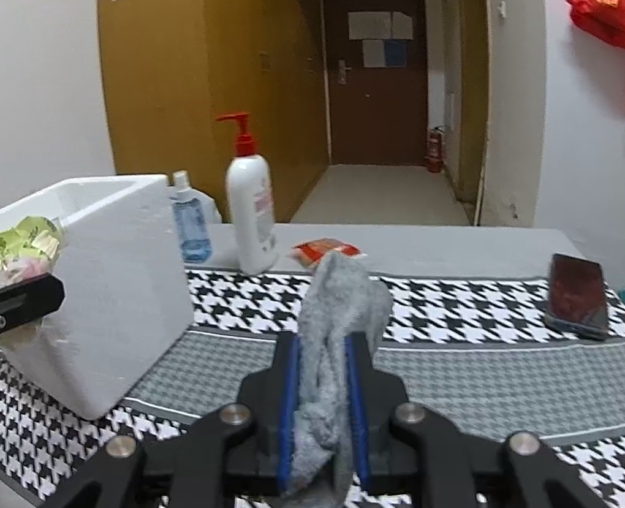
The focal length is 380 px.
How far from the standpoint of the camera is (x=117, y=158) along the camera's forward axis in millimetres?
1609

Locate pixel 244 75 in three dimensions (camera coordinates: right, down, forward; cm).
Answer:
(-34.3, -88.5, 169.4)

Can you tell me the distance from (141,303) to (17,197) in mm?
1250

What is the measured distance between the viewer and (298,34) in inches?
100.04

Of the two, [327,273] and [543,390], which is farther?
[543,390]

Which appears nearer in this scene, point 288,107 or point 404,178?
point 288,107

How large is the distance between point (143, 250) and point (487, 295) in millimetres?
361

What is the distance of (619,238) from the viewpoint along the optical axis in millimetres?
1153

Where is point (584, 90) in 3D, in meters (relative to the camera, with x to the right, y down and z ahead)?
(0.950, -0.565, 0.967)

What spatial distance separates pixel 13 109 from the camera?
98.1 centimetres

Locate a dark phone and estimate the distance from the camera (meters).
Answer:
(575,297), 0.346 meters

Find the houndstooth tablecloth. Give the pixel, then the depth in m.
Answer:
(473, 380), 0.285 m

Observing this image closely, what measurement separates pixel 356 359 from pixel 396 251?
16.32 inches

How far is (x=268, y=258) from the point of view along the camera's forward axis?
1.575 feet

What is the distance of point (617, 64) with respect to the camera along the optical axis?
0.88 m

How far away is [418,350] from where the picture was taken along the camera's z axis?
1.075 ft

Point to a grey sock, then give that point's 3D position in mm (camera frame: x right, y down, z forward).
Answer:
(336, 325), at (8, 23, 122)

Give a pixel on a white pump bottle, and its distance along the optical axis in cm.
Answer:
[250,211], 43.7 cm

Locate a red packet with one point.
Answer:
[322,246]

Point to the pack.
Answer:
(17, 251)

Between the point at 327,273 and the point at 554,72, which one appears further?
the point at 554,72

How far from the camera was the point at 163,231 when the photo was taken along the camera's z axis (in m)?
0.33

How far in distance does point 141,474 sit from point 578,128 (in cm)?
146.3
